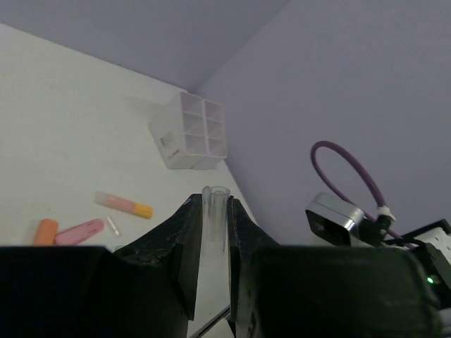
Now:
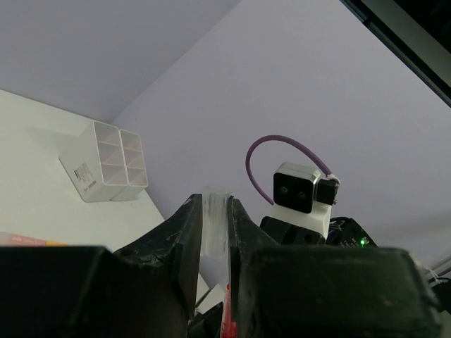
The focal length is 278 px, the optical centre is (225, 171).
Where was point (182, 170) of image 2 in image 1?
[261, 142]
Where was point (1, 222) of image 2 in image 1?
[101, 183]
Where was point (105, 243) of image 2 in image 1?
hidden
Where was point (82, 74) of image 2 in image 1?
[172, 44]
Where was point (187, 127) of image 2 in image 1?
[270, 98]
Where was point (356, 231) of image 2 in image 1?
moved
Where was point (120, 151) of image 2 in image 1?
[203, 122]
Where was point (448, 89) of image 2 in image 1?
out of view
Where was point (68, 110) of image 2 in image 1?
[158, 78]
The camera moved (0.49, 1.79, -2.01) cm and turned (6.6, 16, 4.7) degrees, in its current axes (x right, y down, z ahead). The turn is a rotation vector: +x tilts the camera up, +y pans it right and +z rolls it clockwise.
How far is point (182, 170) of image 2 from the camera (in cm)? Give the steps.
Same point in image 1: (261, 142)
Lens distortion: small
Without the rotation = (261, 142) rotated by (-6.6, -16, -4.7) degrees = (182, 175)
Disparity in y = 175 - 170 = 5 px, too small to triangulate
Estimated depth ≈ 95.3 cm
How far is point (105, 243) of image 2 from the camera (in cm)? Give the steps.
Same point in image 1: hidden, so can't triangulate
Estimated depth ≈ 61.5 cm
